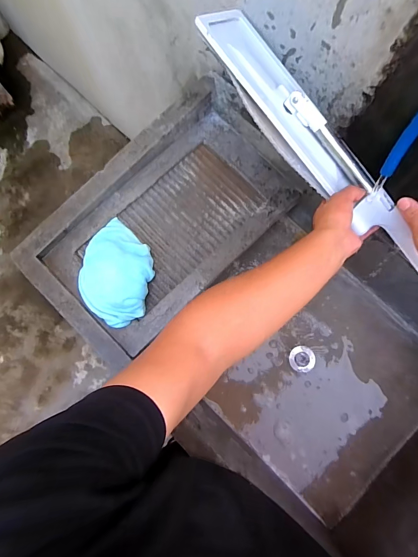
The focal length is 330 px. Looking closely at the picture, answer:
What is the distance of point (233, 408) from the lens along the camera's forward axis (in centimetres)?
71.3

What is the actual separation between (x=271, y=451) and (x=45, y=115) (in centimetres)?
165.5

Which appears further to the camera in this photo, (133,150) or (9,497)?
(133,150)

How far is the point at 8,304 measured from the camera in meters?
1.400

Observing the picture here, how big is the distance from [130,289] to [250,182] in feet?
1.048

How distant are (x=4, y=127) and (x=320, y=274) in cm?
165.1

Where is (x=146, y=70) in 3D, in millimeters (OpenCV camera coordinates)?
(-170, -570, 891)

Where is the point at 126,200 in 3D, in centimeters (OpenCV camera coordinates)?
(-16.4, -15.4, 64.2)

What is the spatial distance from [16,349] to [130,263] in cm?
112.3

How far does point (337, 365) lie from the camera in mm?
728

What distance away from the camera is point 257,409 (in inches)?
28.10

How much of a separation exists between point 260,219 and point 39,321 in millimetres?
1152

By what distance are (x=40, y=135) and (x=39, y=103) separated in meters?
0.160

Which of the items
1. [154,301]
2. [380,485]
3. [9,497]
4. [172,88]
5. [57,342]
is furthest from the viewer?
[57,342]

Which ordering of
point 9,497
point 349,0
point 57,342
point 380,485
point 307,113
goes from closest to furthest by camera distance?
point 9,497 < point 349,0 < point 307,113 < point 380,485 < point 57,342

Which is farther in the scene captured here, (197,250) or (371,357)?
(371,357)

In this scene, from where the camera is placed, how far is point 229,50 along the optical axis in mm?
466

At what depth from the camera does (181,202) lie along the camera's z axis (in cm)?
64.6

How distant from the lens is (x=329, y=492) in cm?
68.2

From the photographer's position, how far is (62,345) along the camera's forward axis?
136.5 centimetres

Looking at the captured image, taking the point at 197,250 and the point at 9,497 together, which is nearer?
the point at 9,497

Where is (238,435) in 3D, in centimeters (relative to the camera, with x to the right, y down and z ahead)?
(6.4, 34.3, 70.9)

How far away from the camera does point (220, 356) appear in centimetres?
36.8
